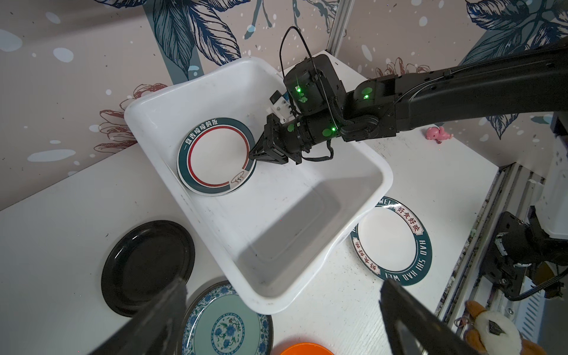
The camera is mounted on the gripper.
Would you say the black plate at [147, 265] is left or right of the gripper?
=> left
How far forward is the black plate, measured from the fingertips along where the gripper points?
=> 19.9cm
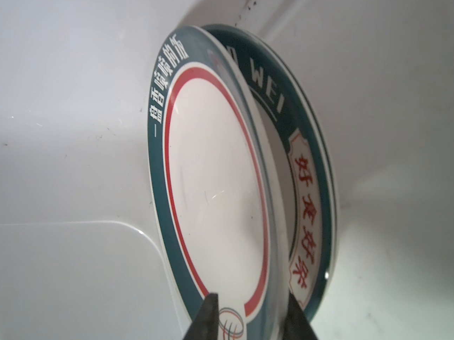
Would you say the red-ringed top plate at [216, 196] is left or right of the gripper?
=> left
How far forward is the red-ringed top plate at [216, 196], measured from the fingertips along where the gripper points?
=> 6.3cm
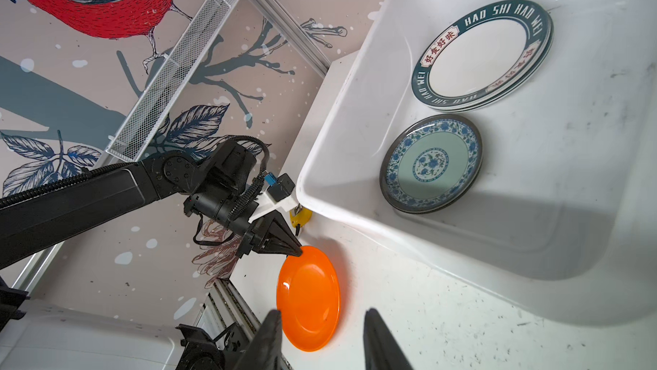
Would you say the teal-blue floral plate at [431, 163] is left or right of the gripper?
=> right
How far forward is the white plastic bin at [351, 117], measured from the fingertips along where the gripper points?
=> 32.0cm
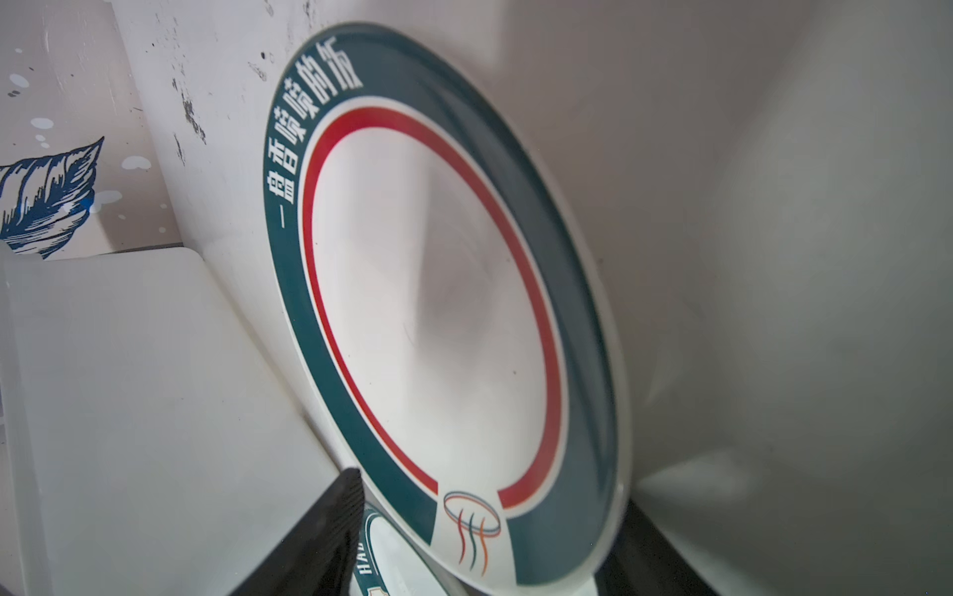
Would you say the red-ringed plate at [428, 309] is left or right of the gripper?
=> left
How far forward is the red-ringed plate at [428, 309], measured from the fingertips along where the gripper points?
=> 3.6cm
